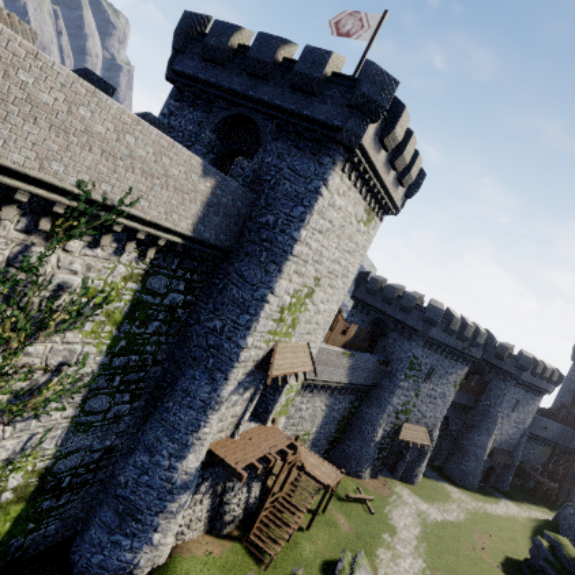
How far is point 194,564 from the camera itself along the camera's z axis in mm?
20116

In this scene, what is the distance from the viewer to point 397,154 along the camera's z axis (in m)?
20.8

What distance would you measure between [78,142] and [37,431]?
9.79 m

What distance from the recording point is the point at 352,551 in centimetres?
2874

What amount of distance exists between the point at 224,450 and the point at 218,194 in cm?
1113

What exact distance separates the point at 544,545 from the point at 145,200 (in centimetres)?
4275

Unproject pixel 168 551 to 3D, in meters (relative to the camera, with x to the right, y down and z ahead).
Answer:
(-4.91, 11.00, 19.36)

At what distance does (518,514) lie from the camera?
50.4 m

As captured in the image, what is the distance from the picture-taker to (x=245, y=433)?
877 inches

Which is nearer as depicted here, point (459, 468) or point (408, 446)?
point (408, 446)

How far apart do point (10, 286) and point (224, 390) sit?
907cm

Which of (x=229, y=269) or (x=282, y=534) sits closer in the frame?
(x=229, y=269)

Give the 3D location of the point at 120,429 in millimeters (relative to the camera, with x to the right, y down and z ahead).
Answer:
(-6865, 5861, 19095)

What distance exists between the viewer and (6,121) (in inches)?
378

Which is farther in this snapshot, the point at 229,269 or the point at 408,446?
the point at 408,446

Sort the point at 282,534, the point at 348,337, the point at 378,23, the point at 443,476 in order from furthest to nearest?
the point at 443,476, the point at 348,337, the point at 282,534, the point at 378,23

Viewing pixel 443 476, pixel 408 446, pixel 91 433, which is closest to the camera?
pixel 91 433

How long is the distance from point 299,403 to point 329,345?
493 cm

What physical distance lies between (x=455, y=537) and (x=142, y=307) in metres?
35.4

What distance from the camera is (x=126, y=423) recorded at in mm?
19177

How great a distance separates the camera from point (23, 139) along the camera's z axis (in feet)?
33.0

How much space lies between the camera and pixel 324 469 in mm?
30248

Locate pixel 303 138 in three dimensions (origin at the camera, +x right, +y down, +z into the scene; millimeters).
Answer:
(716, -6362, 18140)
